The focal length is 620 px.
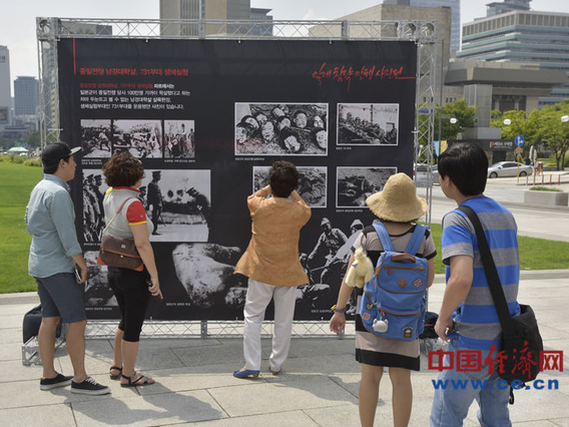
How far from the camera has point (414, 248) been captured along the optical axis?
3829 mm

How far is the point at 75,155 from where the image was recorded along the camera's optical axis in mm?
6094

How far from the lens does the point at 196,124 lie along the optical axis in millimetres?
6117

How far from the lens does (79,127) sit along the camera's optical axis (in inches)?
239

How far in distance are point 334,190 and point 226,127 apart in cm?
124

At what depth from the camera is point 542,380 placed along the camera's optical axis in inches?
200

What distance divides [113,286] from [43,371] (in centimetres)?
107

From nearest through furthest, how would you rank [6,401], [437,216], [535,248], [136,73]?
[6,401] → [136,73] → [535,248] → [437,216]

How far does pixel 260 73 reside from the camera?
613 centimetres

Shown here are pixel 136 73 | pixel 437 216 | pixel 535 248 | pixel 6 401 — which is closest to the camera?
pixel 6 401

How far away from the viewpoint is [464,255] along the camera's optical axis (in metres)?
3.00

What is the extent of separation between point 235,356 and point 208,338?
60 centimetres

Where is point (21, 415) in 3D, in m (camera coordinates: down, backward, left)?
(1.51, -4.58, 1.97)

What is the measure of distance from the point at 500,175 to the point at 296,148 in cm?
4812

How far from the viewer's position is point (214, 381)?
5432mm

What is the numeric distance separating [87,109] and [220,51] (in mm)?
1428

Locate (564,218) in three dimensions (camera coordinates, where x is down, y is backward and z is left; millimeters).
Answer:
(154, -21204, -9473)

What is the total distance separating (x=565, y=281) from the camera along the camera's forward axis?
10.2m

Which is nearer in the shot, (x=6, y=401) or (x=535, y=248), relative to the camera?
(x=6, y=401)

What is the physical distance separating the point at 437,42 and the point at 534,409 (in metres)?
3.56

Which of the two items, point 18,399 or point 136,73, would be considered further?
point 136,73

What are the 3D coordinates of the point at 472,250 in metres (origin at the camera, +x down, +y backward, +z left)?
(0.18, -3.03, -0.91)
